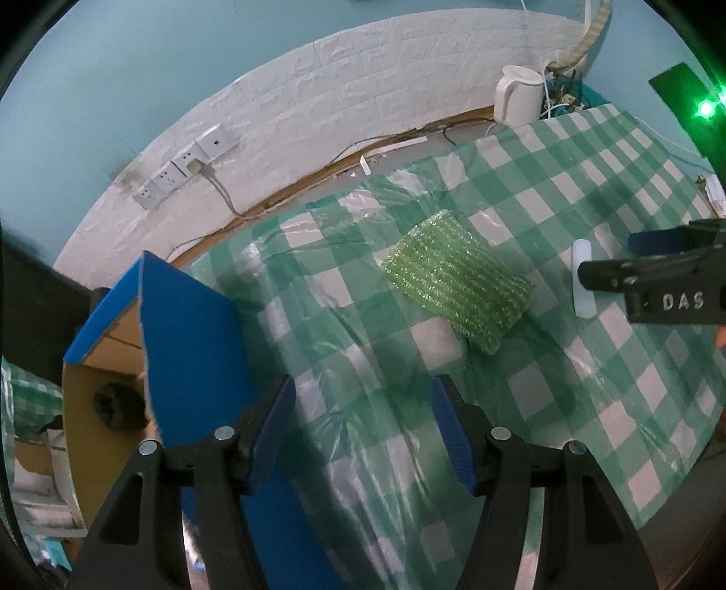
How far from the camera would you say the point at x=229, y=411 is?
16.6cm.
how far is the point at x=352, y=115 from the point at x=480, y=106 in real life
44.4cm.
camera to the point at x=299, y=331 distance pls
20.6cm.
